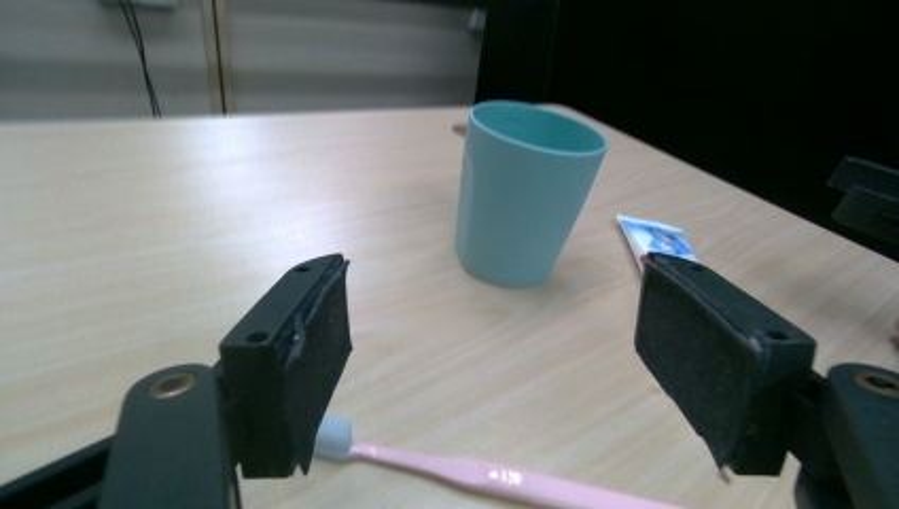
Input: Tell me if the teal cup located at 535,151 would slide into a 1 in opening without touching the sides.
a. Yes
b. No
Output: b.
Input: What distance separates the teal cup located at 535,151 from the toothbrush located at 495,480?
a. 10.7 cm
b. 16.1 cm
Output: b.
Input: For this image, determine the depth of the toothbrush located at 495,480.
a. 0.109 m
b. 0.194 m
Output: b.
